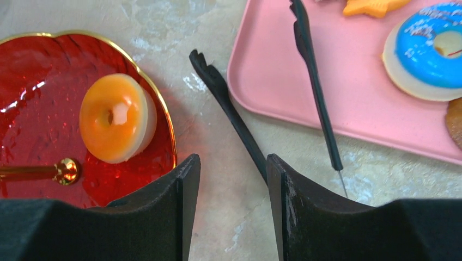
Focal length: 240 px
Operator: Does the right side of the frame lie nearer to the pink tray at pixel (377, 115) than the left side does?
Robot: Yes
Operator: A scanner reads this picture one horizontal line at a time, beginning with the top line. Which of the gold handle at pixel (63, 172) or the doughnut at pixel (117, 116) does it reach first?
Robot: The doughnut
